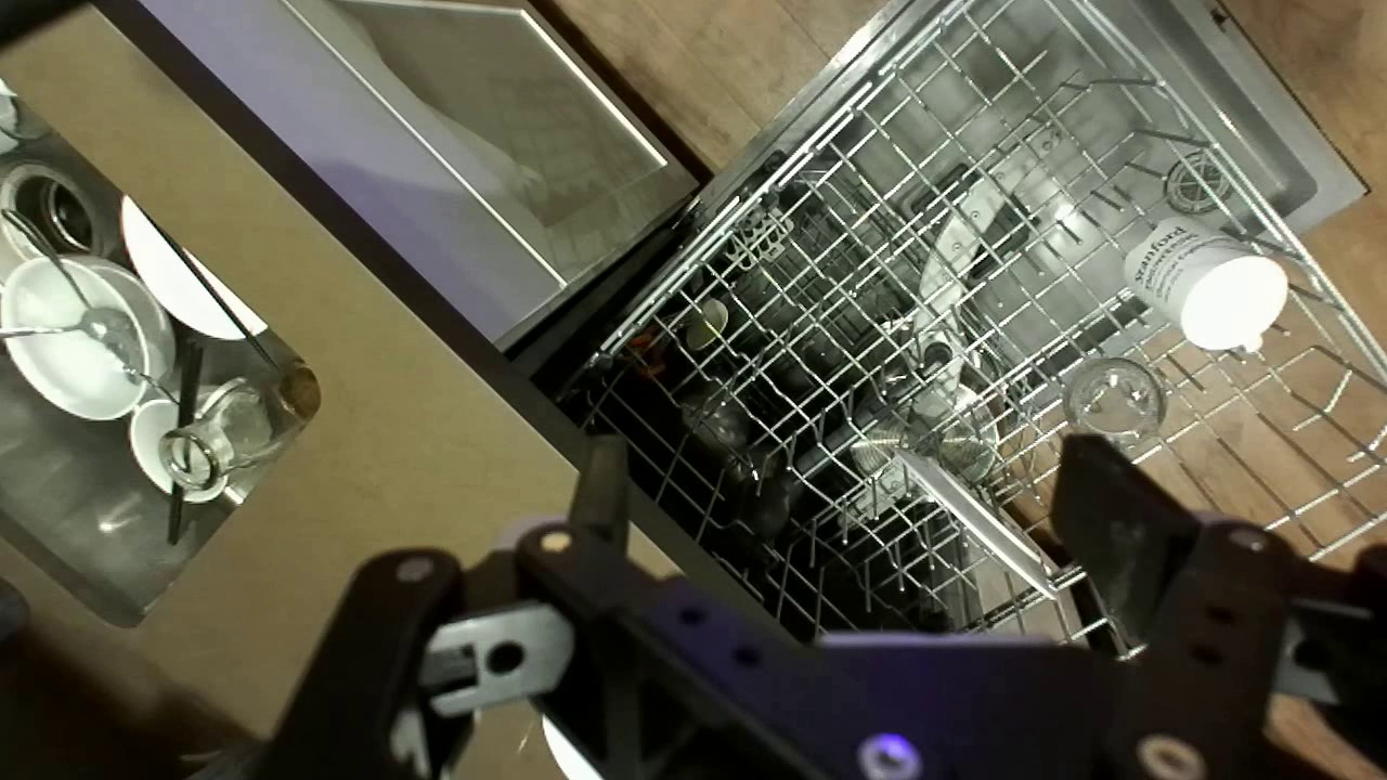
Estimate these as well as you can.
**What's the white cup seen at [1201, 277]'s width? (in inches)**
It measures about 3.1 inches.

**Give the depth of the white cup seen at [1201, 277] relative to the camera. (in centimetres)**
Close to 62.1 centimetres.

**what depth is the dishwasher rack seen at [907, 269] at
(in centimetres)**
81.2 centimetres or so.

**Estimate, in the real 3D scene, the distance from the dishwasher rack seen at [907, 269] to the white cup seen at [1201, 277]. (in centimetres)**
Roughly 26.4 centimetres in a straight line.

